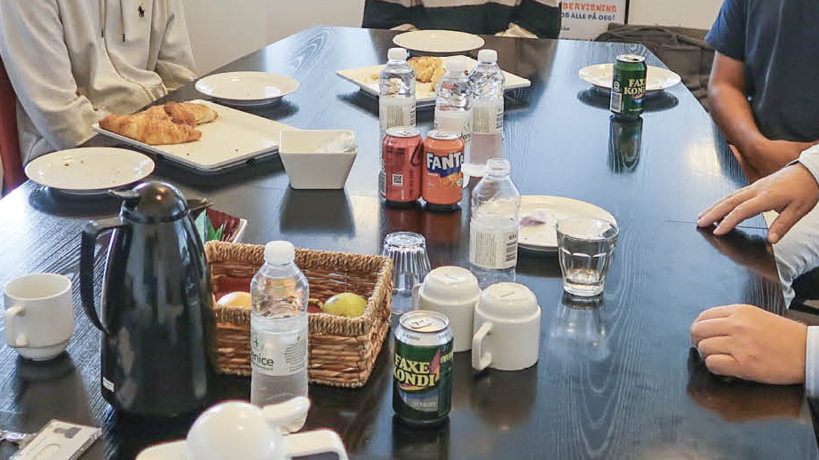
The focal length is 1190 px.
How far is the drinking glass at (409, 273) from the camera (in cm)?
166.3
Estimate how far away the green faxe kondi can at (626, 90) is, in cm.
252.3
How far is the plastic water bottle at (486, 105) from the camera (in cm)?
226.0
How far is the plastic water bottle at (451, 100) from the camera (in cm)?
218.4
